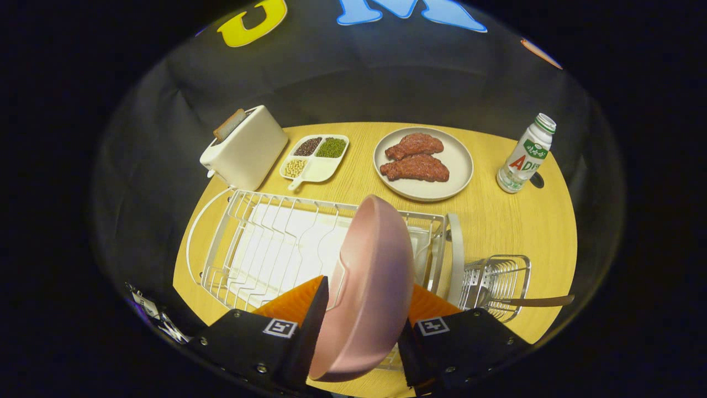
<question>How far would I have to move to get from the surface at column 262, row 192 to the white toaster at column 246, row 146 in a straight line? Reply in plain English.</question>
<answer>~13.8 cm</answer>
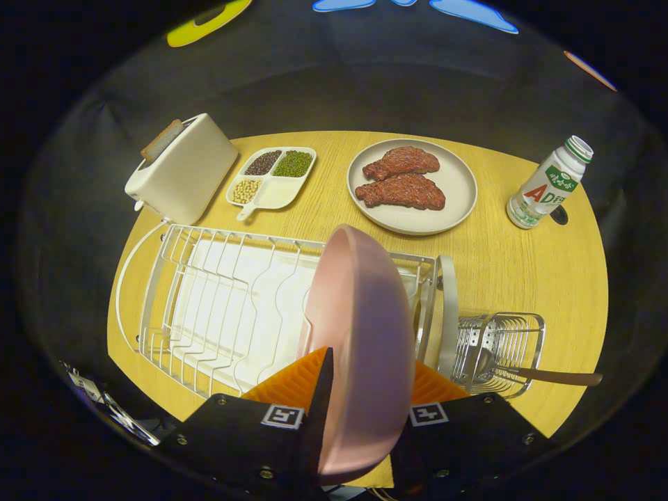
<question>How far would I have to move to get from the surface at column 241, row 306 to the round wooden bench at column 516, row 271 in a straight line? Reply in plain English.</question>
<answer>~39.3 cm</answer>
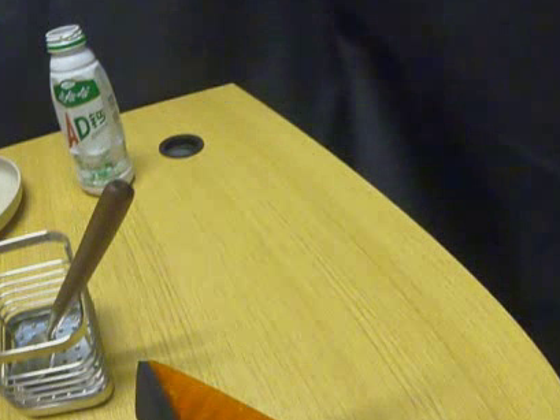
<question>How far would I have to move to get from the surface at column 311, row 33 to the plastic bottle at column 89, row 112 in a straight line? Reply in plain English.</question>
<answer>~50.0 cm</answer>
